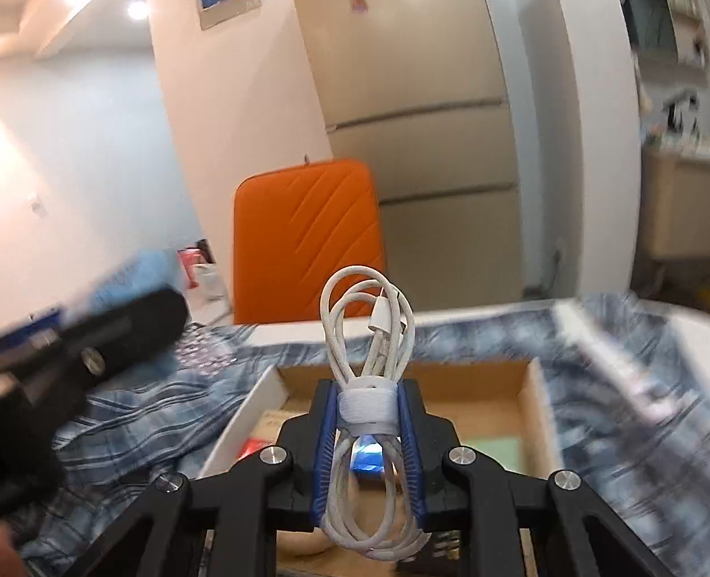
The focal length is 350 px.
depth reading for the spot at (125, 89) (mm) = 2287
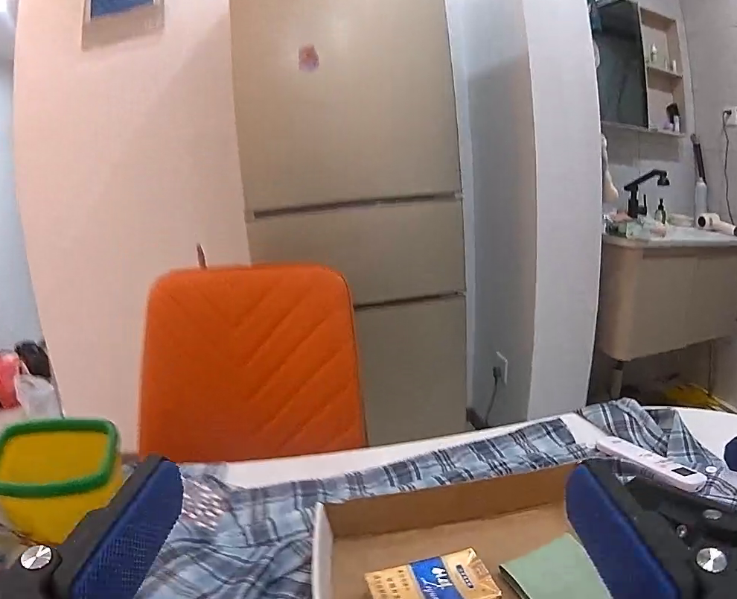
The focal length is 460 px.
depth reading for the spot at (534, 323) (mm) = 1297
